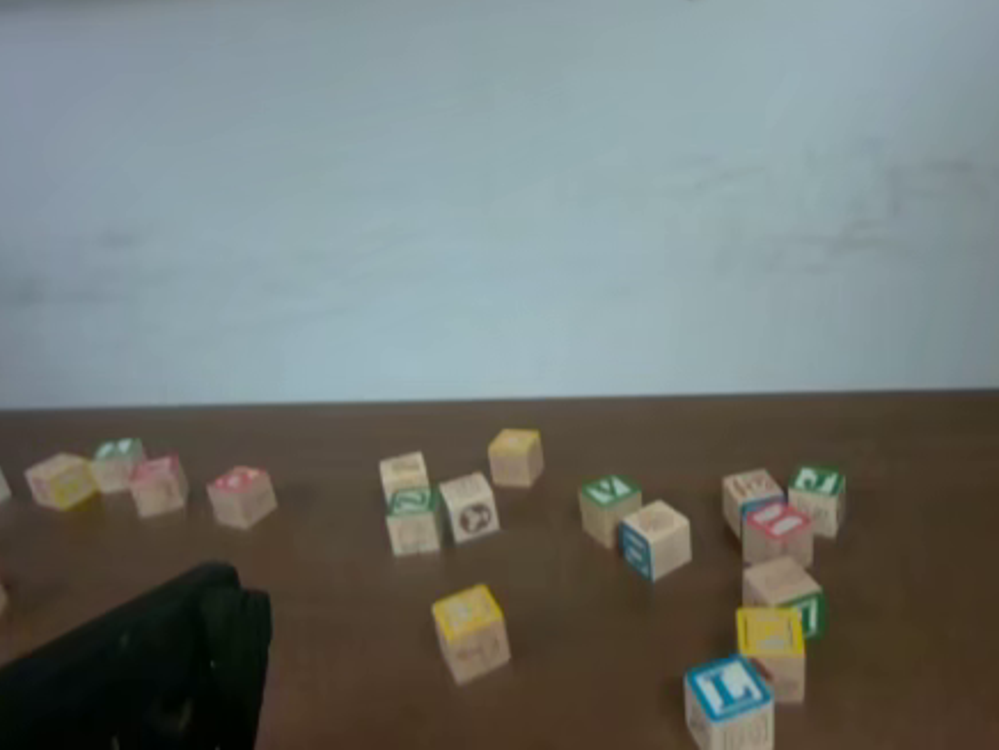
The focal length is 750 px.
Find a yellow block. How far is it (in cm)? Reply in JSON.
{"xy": [468, 611], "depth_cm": 38.8}
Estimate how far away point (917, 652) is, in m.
0.371
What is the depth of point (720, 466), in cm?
54.8
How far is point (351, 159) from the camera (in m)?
0.621
